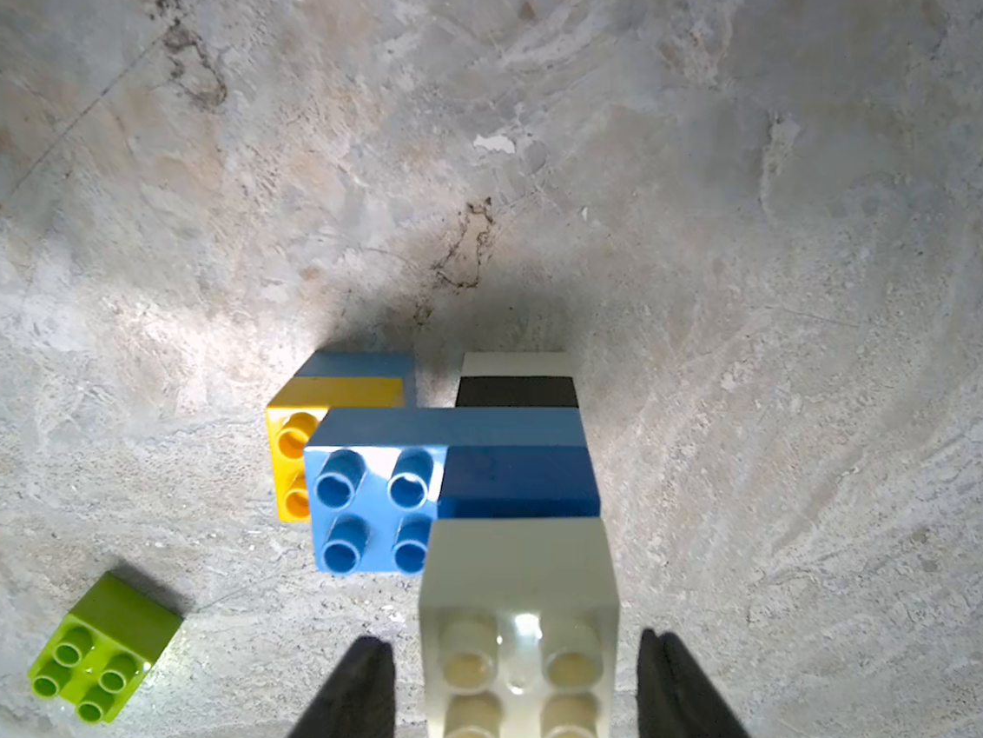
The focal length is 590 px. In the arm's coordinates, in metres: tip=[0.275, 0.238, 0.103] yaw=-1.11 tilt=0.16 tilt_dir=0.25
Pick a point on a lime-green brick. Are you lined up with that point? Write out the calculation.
Lime-green brick: pixel (98, 657)
Where the gripper would land: (508, 665)
Offset right in the picture ~ -0.137 m
Offset up in the picture ~ -0.083 m
Picture right, in the arm's axes = (cos(yaw), sin(yaw)) = (cos(-1.11), sin(-1.11)) = (0.445, -0.896)
Picture up, in the arm's axes = (-sin(yaw), cos(yaw)) = (0.896, 0.445)
Move = offset right * picture right + offset up * picture up = -0.137 * (0.445, -0.896) + (-0.083) * (0.896, 0.445) = (-0.135, 0.086) m
Target = tip + move = (0.275, 0.238) + (-0.135, 0.086) = (0.140, 0.324) m
Length of the move = sqrt((-0.135)**2 + 0.086**2) = 0.160 m
Lined up (within 0.02 m)? 0.160 >= 0.02, so no
